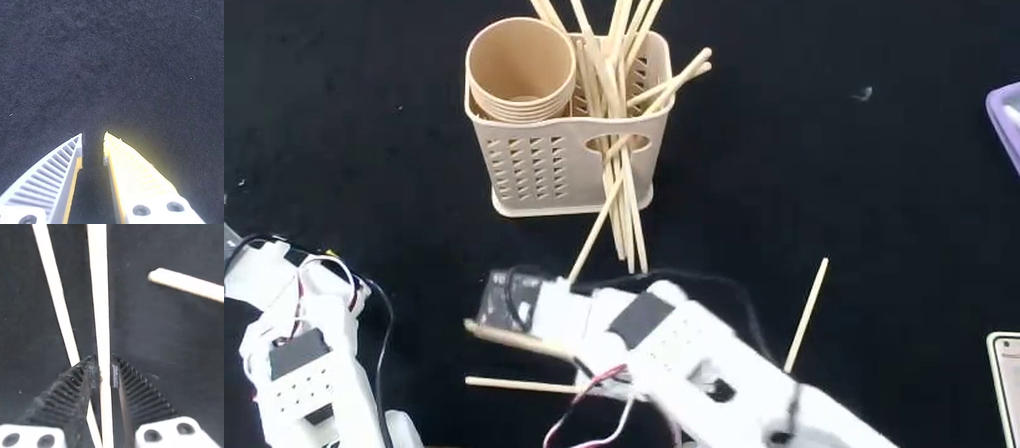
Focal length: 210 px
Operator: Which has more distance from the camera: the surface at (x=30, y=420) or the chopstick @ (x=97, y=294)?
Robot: chopstick @ (x=97, y=294)
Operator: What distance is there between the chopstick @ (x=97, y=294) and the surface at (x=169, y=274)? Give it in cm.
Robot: 4.3
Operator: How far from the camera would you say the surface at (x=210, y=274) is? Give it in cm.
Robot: 12.0
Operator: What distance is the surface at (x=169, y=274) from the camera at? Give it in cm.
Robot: 12.1
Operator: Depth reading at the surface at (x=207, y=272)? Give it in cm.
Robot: 11.9
